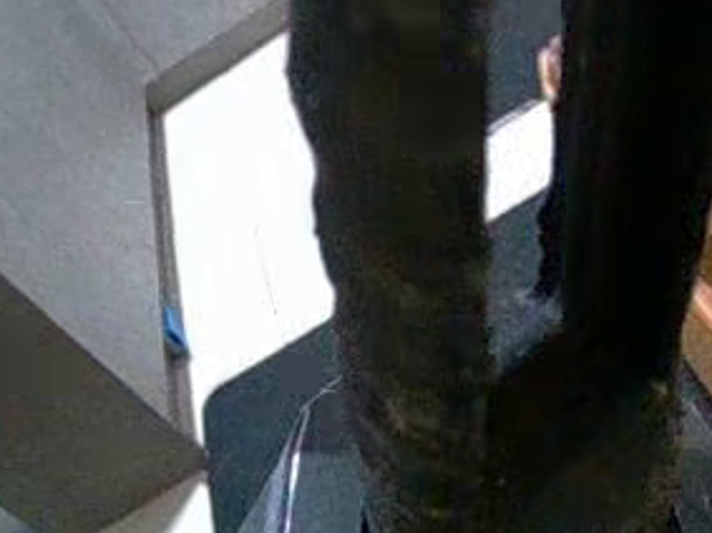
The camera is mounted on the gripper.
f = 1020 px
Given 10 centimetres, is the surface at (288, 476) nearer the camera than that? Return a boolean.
True
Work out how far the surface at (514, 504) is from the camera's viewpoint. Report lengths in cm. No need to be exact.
Roughly 6 centimetres from the viewpoint.
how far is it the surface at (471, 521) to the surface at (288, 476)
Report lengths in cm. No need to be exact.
Somewhere around 2 centimetres.
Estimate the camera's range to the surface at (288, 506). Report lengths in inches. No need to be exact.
Close to 3 inches.
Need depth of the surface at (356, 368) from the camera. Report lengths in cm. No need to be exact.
The camera is 6 centimetres from the surface at (356, 368).
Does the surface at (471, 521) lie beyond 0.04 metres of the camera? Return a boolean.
True
